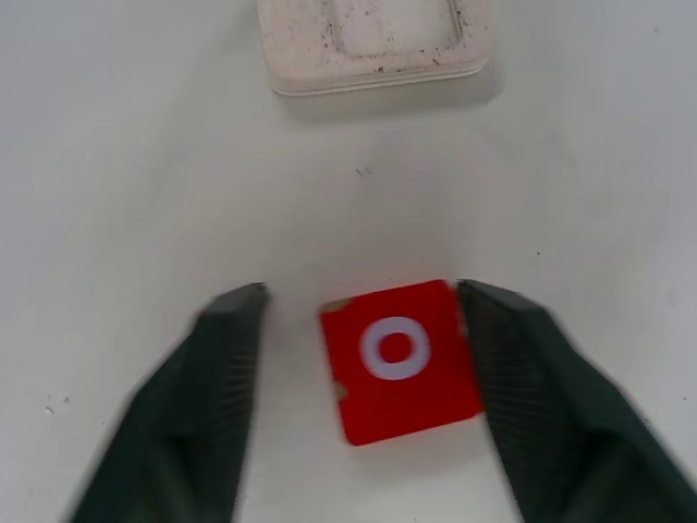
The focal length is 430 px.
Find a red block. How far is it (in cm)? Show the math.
Pixel: (398, 348)
Edges: (384, 291), (415, 430)
Apparent span = √((415 − 384)² + (430 − 291)²) = 142 px
Physical span ≈ 3.3 cm
Distance from the camera = focal length × physical span ÷ apparent span = 430 × 3.3 ÷ 142 = 10.0 cm
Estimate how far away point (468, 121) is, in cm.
12.7
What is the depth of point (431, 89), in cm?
12.7
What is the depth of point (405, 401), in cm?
10.0
